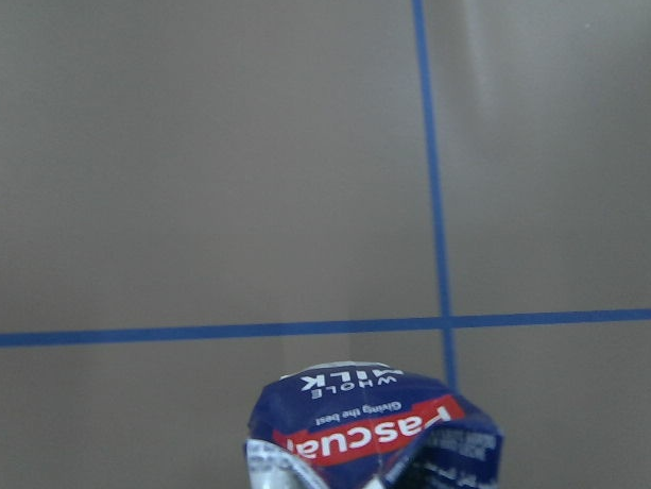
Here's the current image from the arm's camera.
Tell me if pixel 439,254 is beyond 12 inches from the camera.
Yep.
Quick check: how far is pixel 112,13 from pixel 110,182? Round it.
My estimate is 6 inches.
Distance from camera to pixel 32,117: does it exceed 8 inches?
Yep.
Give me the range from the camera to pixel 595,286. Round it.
Maybe 18 inches.
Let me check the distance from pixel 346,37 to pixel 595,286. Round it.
Roughly 13 inches in a straight line.
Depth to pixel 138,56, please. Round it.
Looks like 17 inches.
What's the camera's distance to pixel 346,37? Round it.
Pixel 346,37 sits about 18 inches away.
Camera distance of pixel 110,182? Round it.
It's about 16 inches away.
